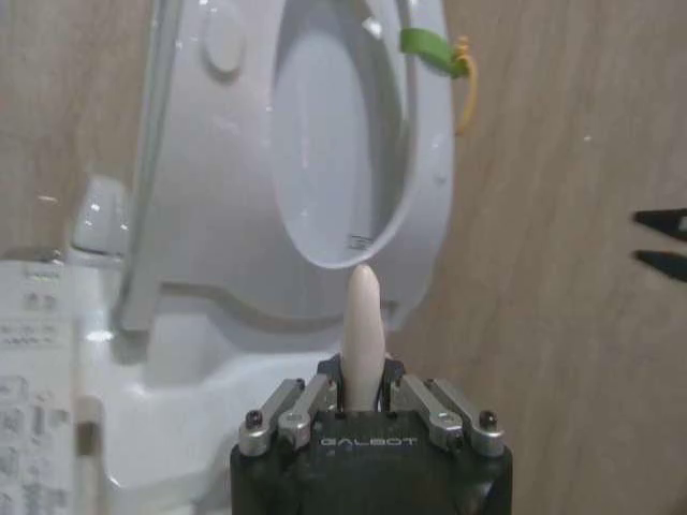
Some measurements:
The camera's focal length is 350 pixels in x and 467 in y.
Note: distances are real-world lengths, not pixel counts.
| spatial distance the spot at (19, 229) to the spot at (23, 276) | 256 mm |
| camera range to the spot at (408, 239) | 445 mm |
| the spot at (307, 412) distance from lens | 127 mm |
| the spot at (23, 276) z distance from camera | 330 mm |
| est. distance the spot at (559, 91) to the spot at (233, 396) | 685 mm |
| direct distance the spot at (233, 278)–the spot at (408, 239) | 220 mm |
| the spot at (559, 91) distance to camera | 646 mm |
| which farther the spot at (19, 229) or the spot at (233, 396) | the spot at (19, 229) |
